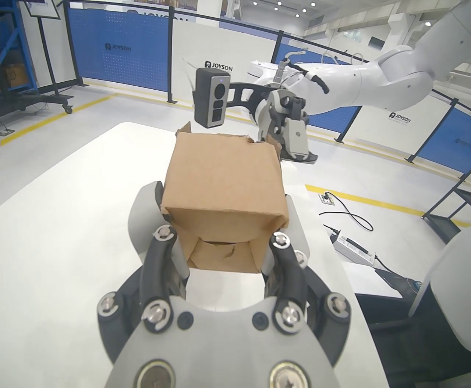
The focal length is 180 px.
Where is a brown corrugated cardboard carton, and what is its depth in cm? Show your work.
Pixel: (225, 201)
Edges: (164, 189), (288, 217)
Size in the image = sqrt((288 - 164)^2 + (217 - 189)^2) = 127 px
Physical size ≈ 7.0 cm
Depth = focal length * physical size / size in the image = 180 * 7.0 / 127 = 9.9 cm
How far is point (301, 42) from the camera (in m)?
2.198
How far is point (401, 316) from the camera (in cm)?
52.4
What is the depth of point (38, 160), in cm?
121.9
